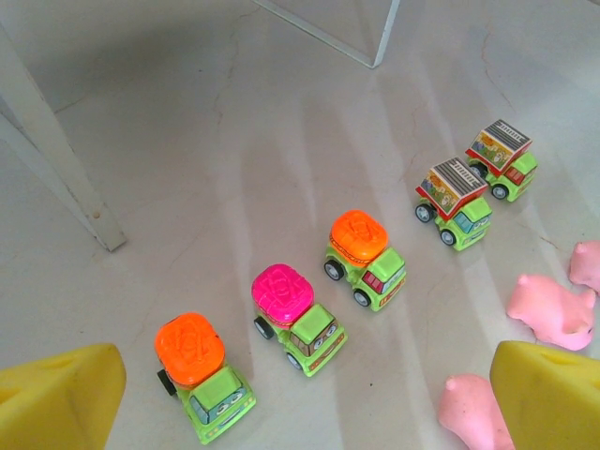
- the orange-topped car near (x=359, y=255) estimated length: 0.052 meters
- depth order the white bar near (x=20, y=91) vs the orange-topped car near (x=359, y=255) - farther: the orange-topped car
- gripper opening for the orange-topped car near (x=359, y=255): 0.035 meters
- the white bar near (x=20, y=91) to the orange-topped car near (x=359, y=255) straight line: 0.159 meters
